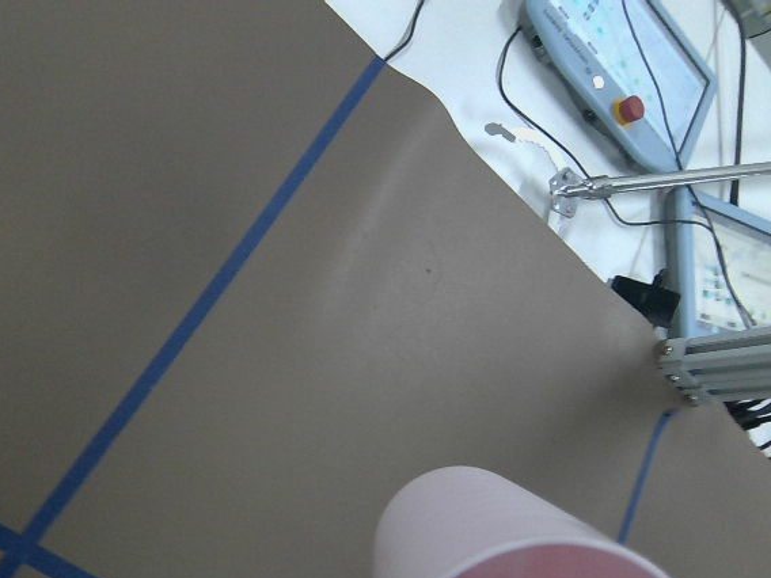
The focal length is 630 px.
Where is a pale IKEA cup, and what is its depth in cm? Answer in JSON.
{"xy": [546, 566], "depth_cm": 20.9}
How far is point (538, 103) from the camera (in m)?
0.719
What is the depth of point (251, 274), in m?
0.394
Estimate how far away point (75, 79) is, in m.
0.360
